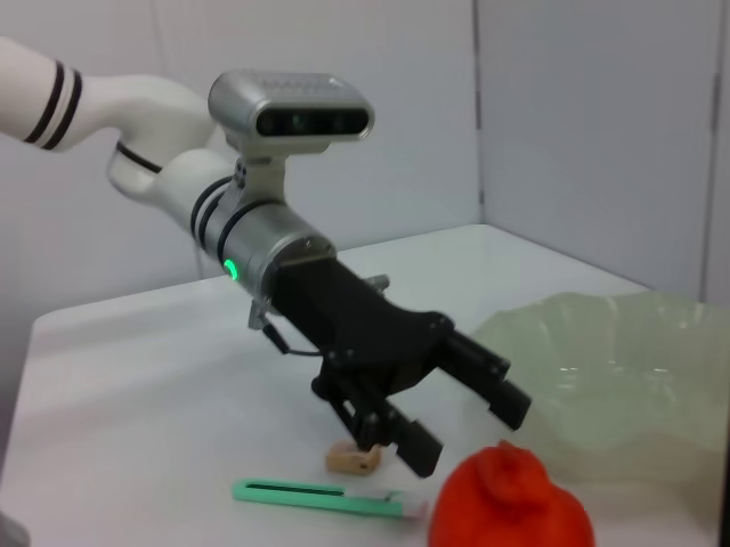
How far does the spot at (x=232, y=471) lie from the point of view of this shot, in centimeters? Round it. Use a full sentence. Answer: The depth of the spot at (x=232, y=471) is 47 centimeters.
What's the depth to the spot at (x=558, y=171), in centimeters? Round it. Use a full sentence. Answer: From the viewpoint of this photo, the spot at (x=558, y=171) is 82 centimeters away.
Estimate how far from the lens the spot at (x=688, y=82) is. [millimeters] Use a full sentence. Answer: The estimated depth of the spot at (x=688, y=82) from the camera is 610 millimeters.
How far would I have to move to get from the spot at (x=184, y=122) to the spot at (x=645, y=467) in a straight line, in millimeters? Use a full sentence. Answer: The vector from the spot at (x=184, y=122) to the spot at (x=645, y=467) has a length of 382 millimeters.
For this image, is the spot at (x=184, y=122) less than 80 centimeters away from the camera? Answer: yes
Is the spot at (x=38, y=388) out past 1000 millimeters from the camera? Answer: no
